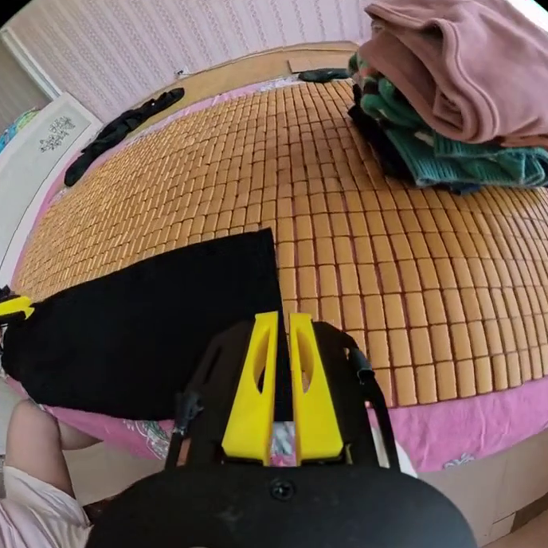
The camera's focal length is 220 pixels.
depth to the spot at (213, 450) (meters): 0.049
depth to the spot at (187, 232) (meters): 0.317
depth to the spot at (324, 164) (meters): 0.314
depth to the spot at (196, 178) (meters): 0.382
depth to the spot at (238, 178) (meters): 0.356
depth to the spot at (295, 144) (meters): 0.356
